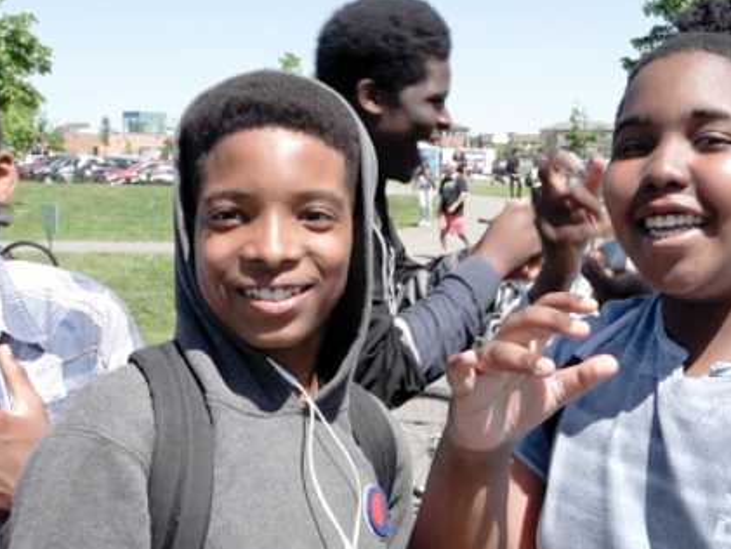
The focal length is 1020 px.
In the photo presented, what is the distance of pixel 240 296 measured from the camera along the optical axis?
1.78 meters

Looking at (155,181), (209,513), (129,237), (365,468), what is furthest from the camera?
(155,181)

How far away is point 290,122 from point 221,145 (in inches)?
5.1

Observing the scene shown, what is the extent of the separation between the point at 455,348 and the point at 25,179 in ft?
174

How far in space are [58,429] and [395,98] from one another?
6.60ft

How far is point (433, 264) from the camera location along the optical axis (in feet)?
11.9

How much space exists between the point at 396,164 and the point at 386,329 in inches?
34.5

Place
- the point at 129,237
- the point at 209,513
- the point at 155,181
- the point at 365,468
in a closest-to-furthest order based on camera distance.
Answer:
the point at 209,513
the point at 365,468
the point at 129,237
the point at 155,181

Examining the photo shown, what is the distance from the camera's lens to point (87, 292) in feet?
7.52

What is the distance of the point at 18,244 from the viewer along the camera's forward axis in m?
12.0

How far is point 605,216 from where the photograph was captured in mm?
2471

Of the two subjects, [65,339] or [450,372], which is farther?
[65,339]

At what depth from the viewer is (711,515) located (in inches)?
64.4

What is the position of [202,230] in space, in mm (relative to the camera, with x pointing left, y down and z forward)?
(289, -79, 1807)

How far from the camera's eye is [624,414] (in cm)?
180

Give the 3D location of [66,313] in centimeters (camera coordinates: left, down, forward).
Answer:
(65, 8, 223)

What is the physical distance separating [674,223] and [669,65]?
0.95ft

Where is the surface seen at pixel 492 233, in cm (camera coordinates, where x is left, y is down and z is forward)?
(-36, -12, 291)

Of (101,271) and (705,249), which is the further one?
(101,271)

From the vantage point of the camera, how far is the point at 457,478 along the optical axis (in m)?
1.83

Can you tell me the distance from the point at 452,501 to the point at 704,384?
0.49 m

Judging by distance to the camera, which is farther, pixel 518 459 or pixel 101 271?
pixel 101 271

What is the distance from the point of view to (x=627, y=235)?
181 cm
